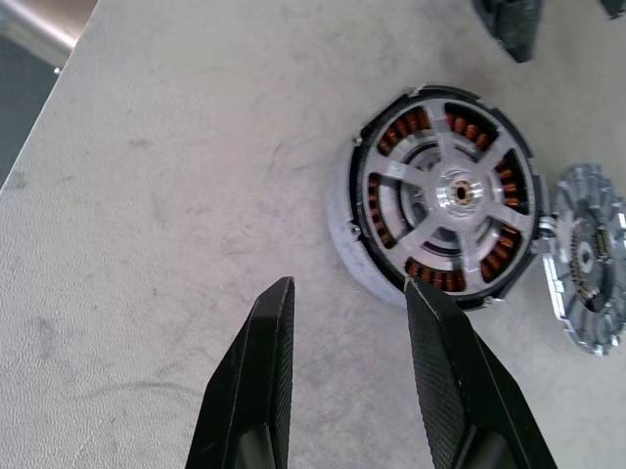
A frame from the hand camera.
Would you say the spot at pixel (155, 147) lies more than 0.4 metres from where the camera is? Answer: No.
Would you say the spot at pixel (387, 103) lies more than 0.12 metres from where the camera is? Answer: Yes.
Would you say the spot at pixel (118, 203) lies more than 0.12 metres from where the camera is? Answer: Yes.
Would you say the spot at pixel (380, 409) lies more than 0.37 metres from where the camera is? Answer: No.
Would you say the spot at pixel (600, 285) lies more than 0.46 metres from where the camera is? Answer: No.
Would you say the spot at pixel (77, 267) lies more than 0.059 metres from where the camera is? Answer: Yes.
